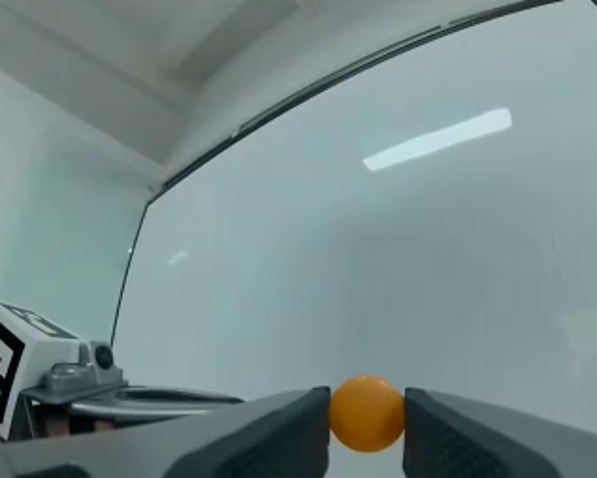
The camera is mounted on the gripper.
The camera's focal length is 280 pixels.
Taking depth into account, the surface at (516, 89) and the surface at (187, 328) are 57 centimeters apart.
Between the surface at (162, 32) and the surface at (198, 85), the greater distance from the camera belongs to the surface at (198, 85).
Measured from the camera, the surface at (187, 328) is 48 centimeters away.
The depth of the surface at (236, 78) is 193 centimeters.
